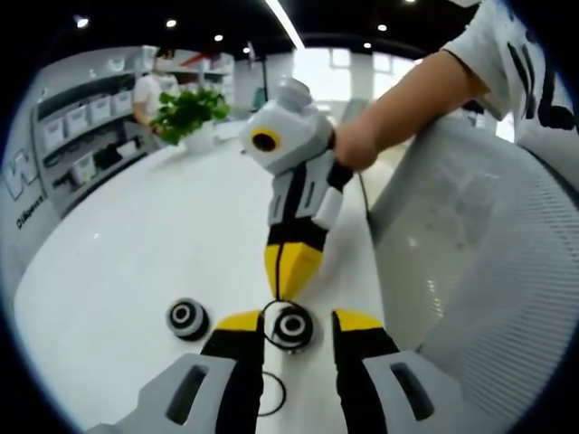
Q1. I need to know if the small metal wheel at pixel (293, 325) is closer than 3 in to the camera. (Y/N)
A1. N

Q2. I need to know if the point at (140, 218) is closer than 8 in to the camera. (Y/N)
A2. N

Q3. I need to know if the point at (306, 278) is closer than 10 in to the camera. (Y/N)
A3. Y

Q4. I need to know if the point at (343, 212) is closer than 20 in to the camera. (Y/N)
A4. Y

Q5. I need to know if the point at (134, 271) is closer than 18 in to the camera. (Y/N)
A5. Y

Q6. I need to know if the point at (371, 95) is closer than 400 in to the camera. (Y/N)
A6. Y

